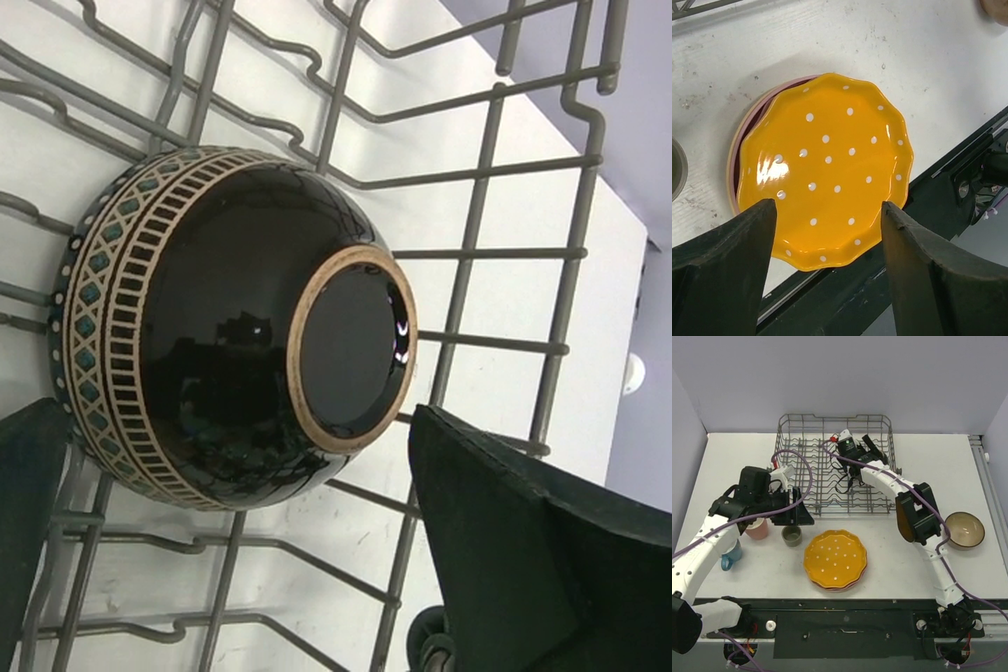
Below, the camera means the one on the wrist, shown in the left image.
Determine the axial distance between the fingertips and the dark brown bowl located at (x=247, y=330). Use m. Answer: 0.007 m
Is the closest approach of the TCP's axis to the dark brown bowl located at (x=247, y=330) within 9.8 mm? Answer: no
